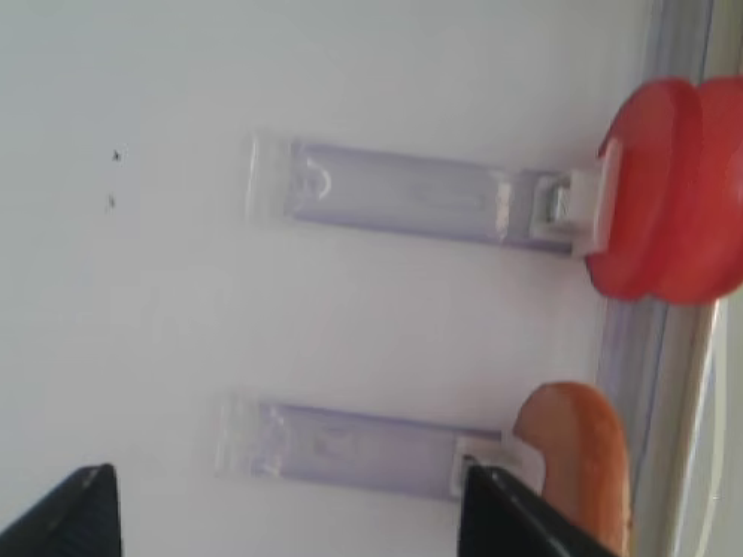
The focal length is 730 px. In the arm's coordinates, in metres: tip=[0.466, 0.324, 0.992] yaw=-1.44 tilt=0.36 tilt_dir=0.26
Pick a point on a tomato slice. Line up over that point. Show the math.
Tomato slice: at (657, 126)
Going straight down, the gripper lands at: (306, 377)
Error right in the picture ≈ 0.123 m
Error up in the picture ≈ 0.094 m
Picture right, in the arm's axes = (cos(yaw), sin(yaw)) = (cos(-1.44), sin(-1.44)) = (0.130, -0.991)
Picture up, in the arm's axes = (-sin(yaw), cos(yaw)) = (0.991, 0.130)
Move = error right × picture right + error up × picture up = 0.123 × (0.130, -0.991) + 0.094 × (0.991, 0.130) = (0.109, -0.110) m
Goal = tip + move = (0.466, 0.324) + (0.109, -0.110) = (0.575, 0.214) m
Distance to move = √(0.109² + (-0.110)²) = 0.155 m
Lined up to begin with (within 0.02 m)? 0.155 ≥ 0.02, so no
